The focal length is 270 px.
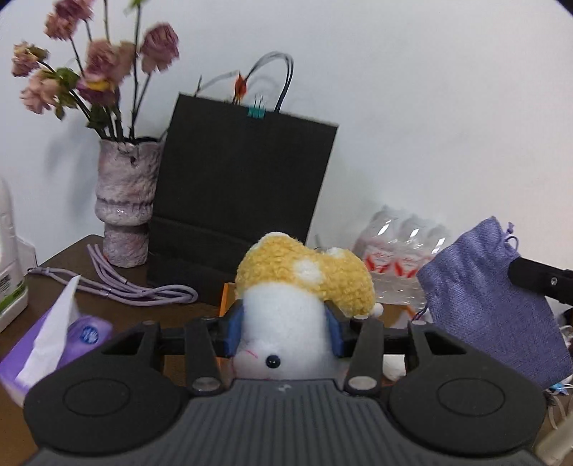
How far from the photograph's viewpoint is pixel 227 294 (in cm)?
36.2

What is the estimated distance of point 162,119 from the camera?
1.458ft

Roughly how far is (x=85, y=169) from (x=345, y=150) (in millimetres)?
586

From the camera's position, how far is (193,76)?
41.6 centimetres

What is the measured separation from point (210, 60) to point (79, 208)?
0.474 metres

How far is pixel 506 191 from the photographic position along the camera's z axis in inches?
17.46

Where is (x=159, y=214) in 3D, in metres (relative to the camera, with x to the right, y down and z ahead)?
(-0.200, -0.042, 0.392)

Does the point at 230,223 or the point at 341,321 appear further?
the point at 230,223

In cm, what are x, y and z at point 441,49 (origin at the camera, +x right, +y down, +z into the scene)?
(30.8, -37.6, 35.9)

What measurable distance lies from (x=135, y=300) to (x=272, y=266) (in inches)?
13.66

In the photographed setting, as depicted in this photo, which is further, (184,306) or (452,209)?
(452,209)

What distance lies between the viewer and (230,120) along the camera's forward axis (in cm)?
35.5

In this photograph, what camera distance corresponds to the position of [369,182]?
1.539 feet

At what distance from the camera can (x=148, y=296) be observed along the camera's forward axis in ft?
1.270

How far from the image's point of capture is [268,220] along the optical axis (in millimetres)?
391

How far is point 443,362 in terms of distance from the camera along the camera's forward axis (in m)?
0.061

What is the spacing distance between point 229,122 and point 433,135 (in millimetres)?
371

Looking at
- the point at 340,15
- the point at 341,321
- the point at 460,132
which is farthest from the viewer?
the point at 460,132

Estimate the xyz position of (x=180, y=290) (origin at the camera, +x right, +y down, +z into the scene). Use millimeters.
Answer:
(-167, 80, 399)

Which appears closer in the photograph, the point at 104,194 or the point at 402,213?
the point at 104,194

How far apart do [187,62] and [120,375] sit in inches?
21.06

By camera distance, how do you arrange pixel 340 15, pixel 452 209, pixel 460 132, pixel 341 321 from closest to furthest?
pixel 341 321 → pixel 340 15 → pixel 460 132 → pixel 452 209

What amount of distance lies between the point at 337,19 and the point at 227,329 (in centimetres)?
52.9
